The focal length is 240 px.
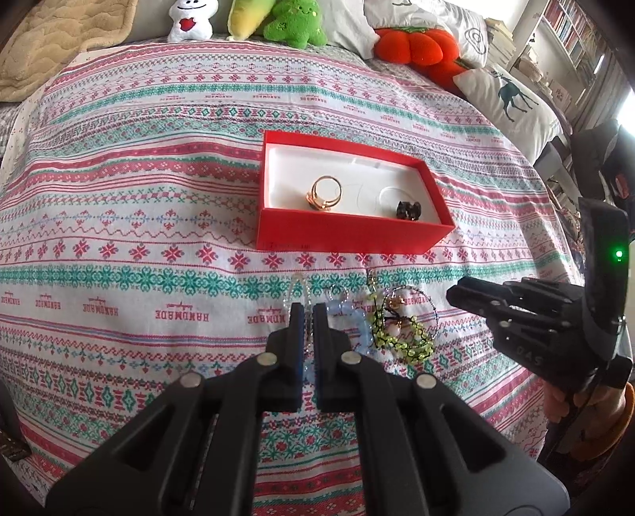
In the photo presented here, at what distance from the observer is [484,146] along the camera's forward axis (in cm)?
39.2

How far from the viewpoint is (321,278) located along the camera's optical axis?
0.678 ft

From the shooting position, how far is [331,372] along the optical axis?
73 mm

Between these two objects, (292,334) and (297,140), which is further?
(297,140)

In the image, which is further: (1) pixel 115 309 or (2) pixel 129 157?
(2) pixel 129 157

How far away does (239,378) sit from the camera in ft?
0.220

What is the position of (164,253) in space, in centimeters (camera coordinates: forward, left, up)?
(16.6, 11.0, -0.2)

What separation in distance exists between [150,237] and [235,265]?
0.076m

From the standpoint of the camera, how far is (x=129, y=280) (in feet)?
0.476

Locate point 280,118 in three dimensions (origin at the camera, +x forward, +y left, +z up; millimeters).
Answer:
(270, 33, 164)

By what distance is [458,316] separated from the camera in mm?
222

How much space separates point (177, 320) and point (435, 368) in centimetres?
21.9

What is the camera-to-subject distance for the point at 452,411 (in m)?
0.050

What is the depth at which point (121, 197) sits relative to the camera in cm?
17.3

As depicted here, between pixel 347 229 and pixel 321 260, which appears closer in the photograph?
pixel 347 229

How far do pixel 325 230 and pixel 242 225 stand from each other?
0.075 metres

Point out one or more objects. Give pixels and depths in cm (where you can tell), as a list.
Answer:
- gold ring (324, 193)
- red box (349, 232): 19.4 cm

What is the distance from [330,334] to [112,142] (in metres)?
0.313
